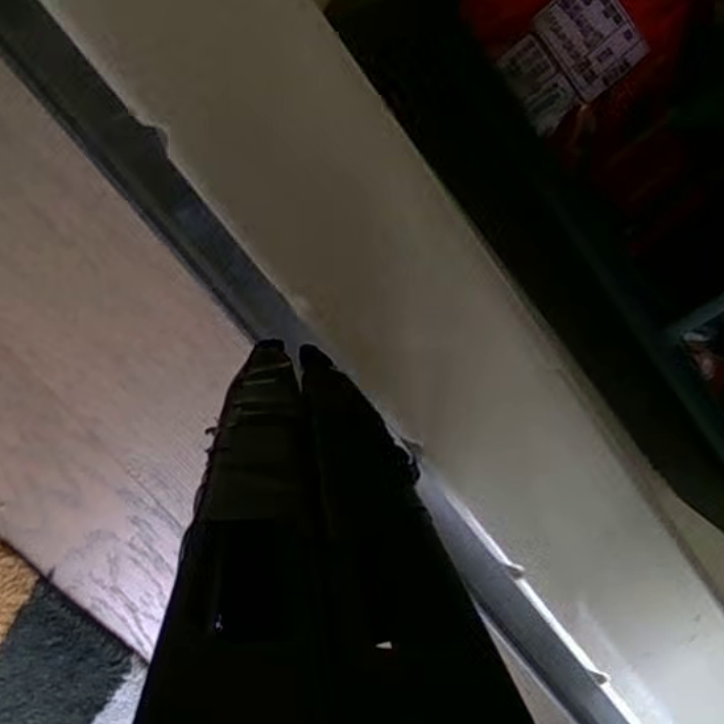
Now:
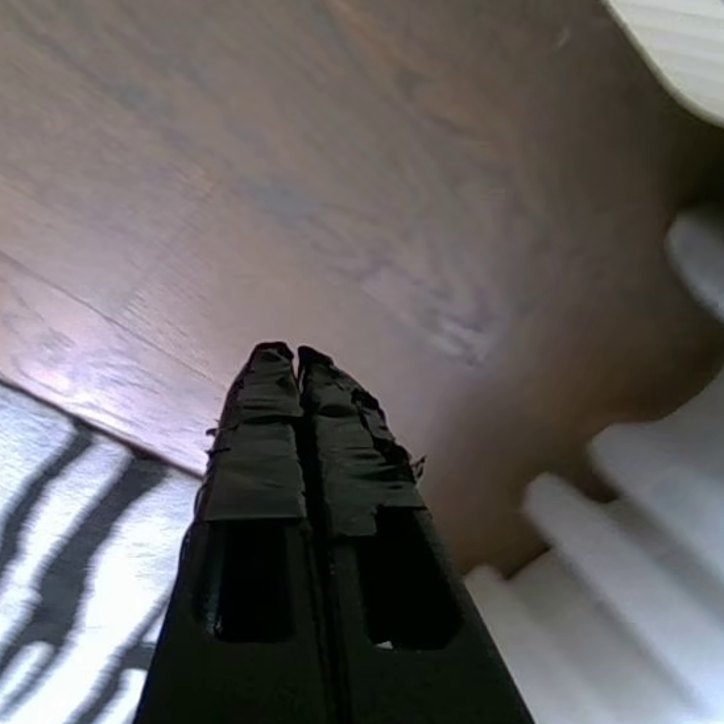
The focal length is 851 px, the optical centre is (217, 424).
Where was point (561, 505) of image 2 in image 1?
out of view
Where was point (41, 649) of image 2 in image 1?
out of view
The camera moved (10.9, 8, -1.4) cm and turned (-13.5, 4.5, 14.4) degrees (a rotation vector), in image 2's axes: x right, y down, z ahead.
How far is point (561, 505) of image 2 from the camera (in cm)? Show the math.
Match in image 1: out of view, so can't triangulate
Depth: about 83.2 cm
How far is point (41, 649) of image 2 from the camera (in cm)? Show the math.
Match in image 1: out of view, so can't triangulate
Depth: about 75.6 cm
